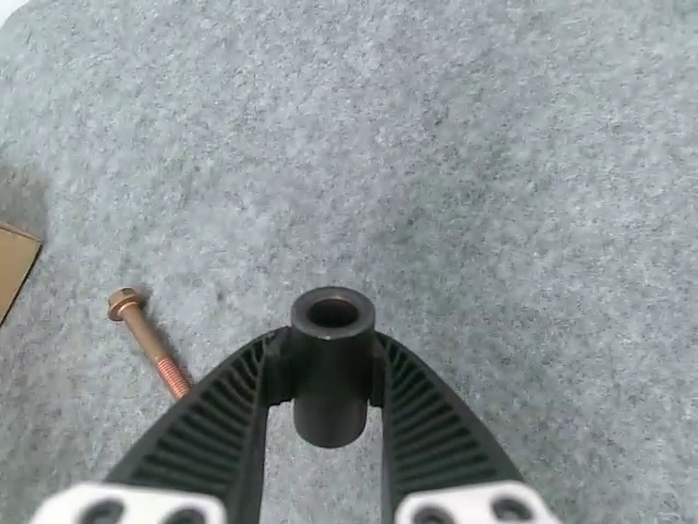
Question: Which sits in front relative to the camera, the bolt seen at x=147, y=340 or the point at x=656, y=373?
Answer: the point at x=656, y=373

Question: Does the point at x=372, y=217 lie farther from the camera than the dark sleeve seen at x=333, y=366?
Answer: yes

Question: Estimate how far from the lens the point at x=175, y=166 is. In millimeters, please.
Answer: 294 mm

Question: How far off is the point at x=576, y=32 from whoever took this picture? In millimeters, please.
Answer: 238 mm

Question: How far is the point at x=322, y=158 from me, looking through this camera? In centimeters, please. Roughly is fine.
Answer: 26 cm

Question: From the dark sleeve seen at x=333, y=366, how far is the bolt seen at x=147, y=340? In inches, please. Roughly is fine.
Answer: 7 in

